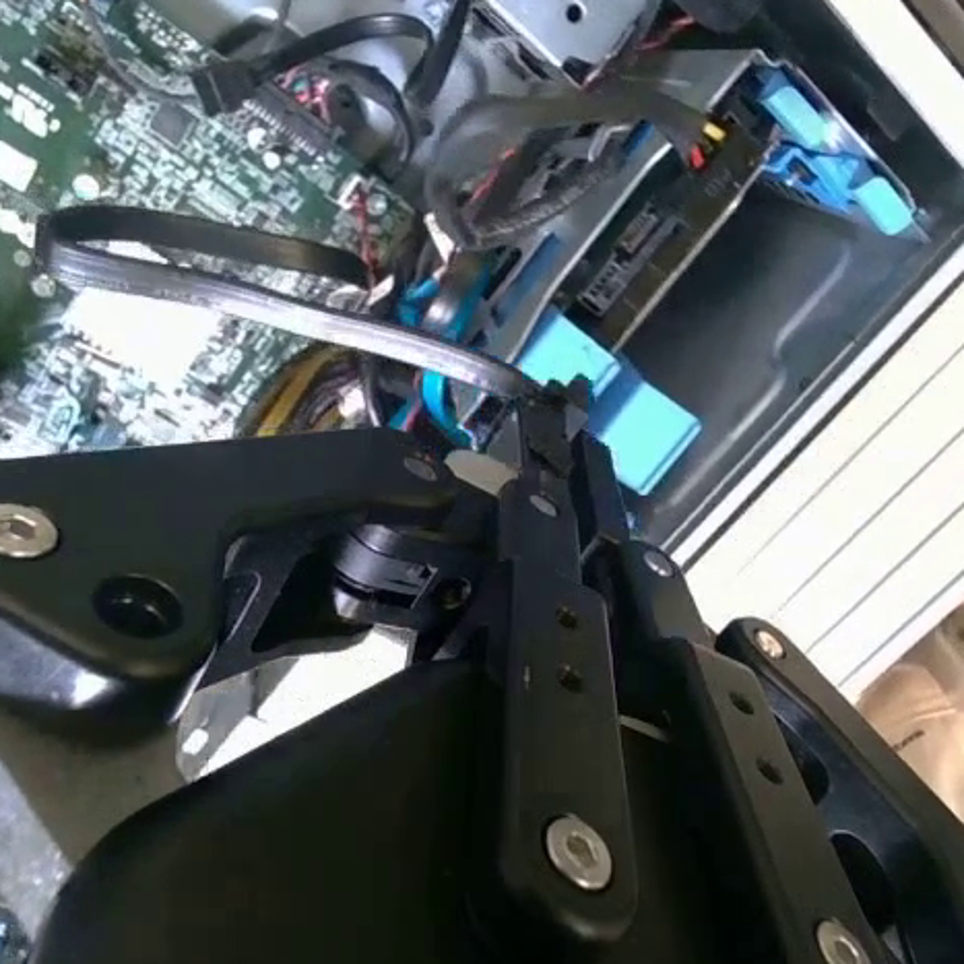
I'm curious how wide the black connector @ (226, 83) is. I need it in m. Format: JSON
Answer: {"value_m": 0.019}
